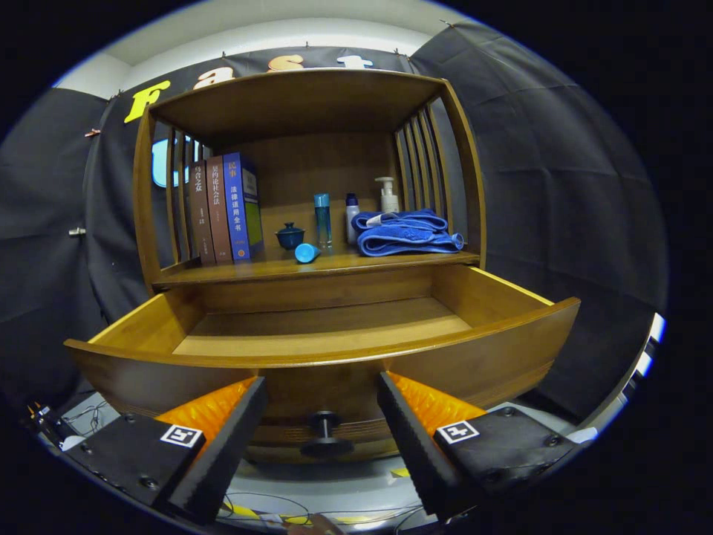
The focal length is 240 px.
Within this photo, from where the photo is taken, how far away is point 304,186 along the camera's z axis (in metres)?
0.622

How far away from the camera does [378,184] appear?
0.653 meters

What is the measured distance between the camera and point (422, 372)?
5.62 inches

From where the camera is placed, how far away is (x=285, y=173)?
60.6 cm

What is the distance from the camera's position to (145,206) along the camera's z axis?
0.262m

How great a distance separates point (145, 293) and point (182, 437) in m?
1.304

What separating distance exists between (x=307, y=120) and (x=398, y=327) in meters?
0.569

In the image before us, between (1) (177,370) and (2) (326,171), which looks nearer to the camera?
(1) (177,370)

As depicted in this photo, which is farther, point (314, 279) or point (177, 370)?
point (314, 279)

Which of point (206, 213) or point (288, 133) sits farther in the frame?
point (288, 133)

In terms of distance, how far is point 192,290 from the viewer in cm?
38.5

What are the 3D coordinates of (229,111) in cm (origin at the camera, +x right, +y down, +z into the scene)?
(-24.3, -38.0, 35.1)

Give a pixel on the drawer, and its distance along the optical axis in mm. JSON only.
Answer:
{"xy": [322, 357], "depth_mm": 135}

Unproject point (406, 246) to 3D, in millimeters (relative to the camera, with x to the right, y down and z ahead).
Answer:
(83, -40, 394)

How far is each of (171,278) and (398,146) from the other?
0.676 metres

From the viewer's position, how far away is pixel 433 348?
14.0cm

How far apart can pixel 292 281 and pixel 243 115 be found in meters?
0.436

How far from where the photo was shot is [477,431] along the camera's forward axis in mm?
60

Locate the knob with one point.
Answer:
[325,432]
